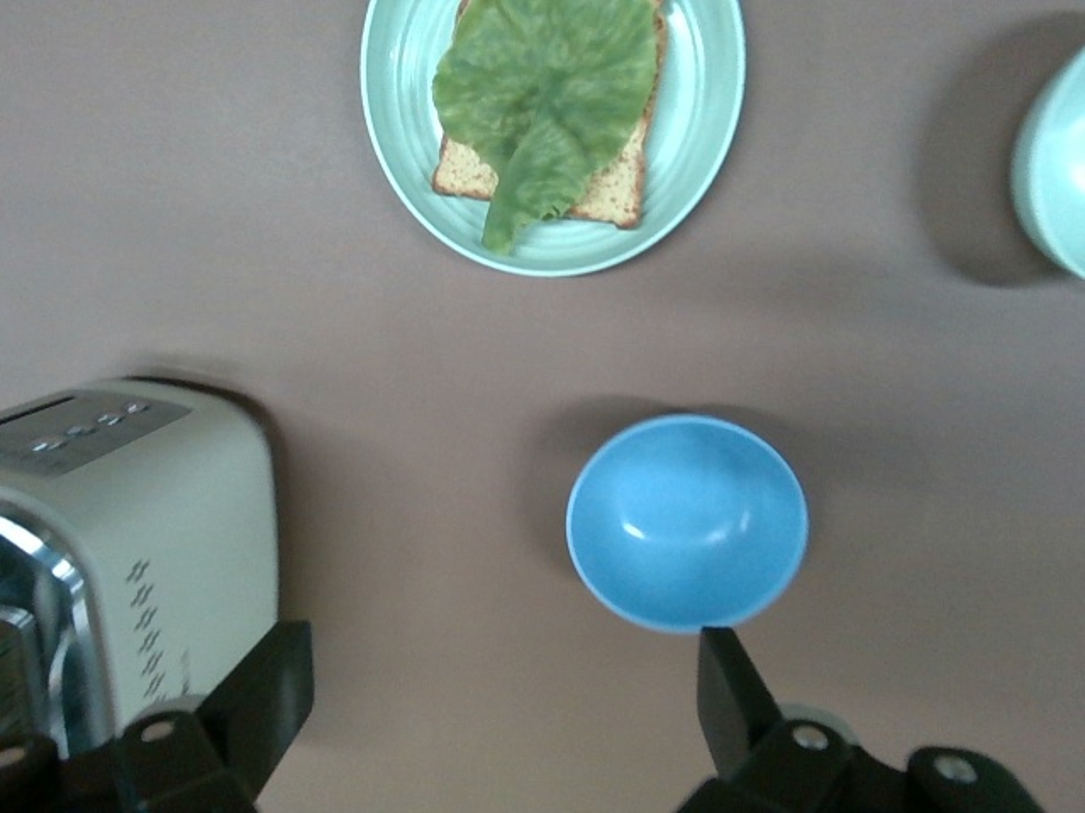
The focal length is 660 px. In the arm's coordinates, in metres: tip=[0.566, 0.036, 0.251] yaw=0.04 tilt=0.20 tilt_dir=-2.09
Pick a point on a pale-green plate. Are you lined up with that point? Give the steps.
Pale-green plate: at (409, 33)
Going straight down, the gripper lands at: (575, 404)
Gap right in the picture ≈ -0.087 m
Gap up in the picture ≈ 0.212 m
Picture right, in the arm's axes = (cos(yaw), sin(yaw)) = (cos(0.04), sin(0.04)) = (0.999, 0.040)
Picture up, in the arm's axes = (-sin(yaw), cos(yaw)) = (-0.040, 0.999)
Move = gap right × picture right + gap up × picture up = -0.087 × (0.999, 0.040) + 0.212 × (-0.040, 0.999) = (-0.095, 0.208) m
Target = tip + move = (0.566, 0.036) + (-0.095, 0.208) = (0.471, 0.244) m
Length of the move = √((-0.095)² + 0.208²) = 0.229 m
Lined up (within 0.02 m)? 0.229 ≥ 0.02, so no
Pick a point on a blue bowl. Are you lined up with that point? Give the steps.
Blue bowl: at (687, 525)
Going straight down, the gripper lands at: (575, 404)
Gap right in the picture ≈ 0.070 m
Gap up in the picture ≈ -0.077 m
Picture right, in the arm's axes = (cos(yaw), sin(yaw)) = (cos(0.04), sin(0.04)) = (0.999, 0.040)
Picture up, in the arm's axes = (-sin(yaw), cos(yaw)) = (-0.040, 0.999)
Move = gap right × picture right + gap up × picture up = 0.070 × (0.999, 0.040) + (-0.077) × (-0.040, 0.999) = (0.073, -0.074) m
Target = tip + move = (0.566, 0.036) + (0.073, -0.074) = (0.639, -0.038) m
Length of the move = √(0.073² + (-0.074)²) = 0.104 m
Lined up (within 0.02 m)? 0.104 ≥ 0.02, so no
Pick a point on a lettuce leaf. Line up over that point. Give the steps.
Lettuce leaf: at (545, 83)
Going straight down, the gripper lands at: (575, 404)
Gap right in the picture ≈ -0.011 m
Gap up in the picture ≈ 0.179 m
Picture right, in the arm's axes = (cos(yaw), sin(yaw)) = (cos(0.04), sin(0.04)) = (0.999, 0.040)
Picture up, in the arm's axes = (-sin(yaw), cos(yaw)) = (-0.040, 0.999)
Move = gap right × picture right + gap up × picture up = -0.011 × (0.999, 0.040) + 0.179 × (-0.040, 0.999) = (-0.018, 0.178) m
Target = tip + move = (0.566, 0.036) + (-0.018, 0.178) = (0.548, 0.214) m
Length of the move = √((-0.018)² + 0.178²) = 0.179 m
Lined up to begin with (within 0.02 m)? 0.179 ≥ 0.02, so no
